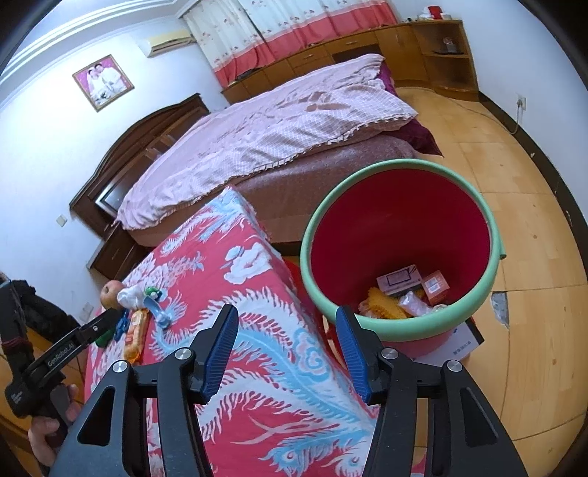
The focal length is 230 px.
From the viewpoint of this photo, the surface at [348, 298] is 39.6cm away.
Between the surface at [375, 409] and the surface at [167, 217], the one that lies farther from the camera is the surface at [167, 217].
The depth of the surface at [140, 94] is 166.6cm.
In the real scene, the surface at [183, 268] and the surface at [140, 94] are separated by 265.7cm, point to point.
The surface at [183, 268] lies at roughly 35.1cm from the camera.
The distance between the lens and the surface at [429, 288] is 34.5cm.
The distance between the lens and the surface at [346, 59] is 188.0cm.
